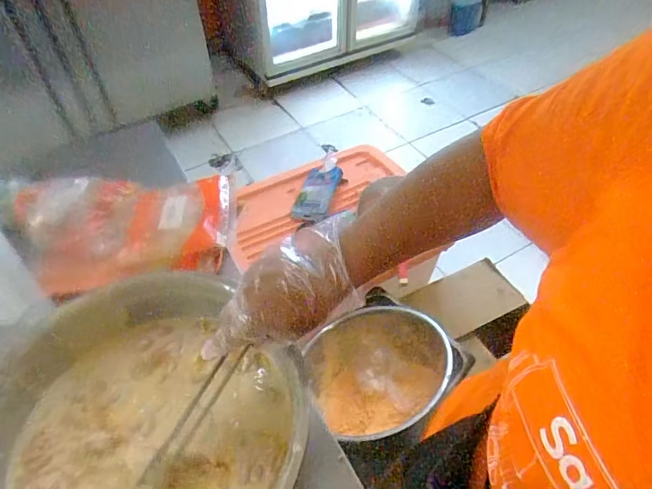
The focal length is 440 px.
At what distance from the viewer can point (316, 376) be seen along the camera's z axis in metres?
1.131

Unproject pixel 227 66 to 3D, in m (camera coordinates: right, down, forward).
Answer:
(-0.456, -0.823, 2.039)

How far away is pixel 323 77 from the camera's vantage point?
2369mm

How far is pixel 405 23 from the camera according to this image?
100.15 inches

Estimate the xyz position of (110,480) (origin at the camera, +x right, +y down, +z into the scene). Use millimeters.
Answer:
(-226, 248, 469)

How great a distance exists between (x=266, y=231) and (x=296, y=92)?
1310 millimetres

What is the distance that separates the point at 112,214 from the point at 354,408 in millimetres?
681

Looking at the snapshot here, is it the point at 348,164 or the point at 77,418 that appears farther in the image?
the point at 348,164

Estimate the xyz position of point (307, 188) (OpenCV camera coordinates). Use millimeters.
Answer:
(-57, -169, 1334)

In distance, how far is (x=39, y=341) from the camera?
533 millimetres

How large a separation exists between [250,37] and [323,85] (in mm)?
521

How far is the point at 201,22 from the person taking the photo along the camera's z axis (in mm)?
1718

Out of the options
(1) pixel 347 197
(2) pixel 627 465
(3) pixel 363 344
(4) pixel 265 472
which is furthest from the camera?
(1) pixel 347 197

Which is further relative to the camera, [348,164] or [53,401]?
[348,164]

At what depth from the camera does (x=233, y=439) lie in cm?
49.2

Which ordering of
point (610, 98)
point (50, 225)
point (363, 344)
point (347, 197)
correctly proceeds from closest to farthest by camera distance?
point (610, 98) < point (50, 225) < point (363, 344) < point (347, 197)

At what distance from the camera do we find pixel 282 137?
222.3 centimetres

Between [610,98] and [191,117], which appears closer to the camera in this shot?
[610,98]

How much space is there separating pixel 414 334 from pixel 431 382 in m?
0.138

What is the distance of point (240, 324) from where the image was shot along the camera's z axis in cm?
42.7

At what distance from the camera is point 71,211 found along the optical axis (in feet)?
2.412

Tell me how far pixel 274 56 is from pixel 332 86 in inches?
13.04

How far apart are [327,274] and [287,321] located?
0.192 feet
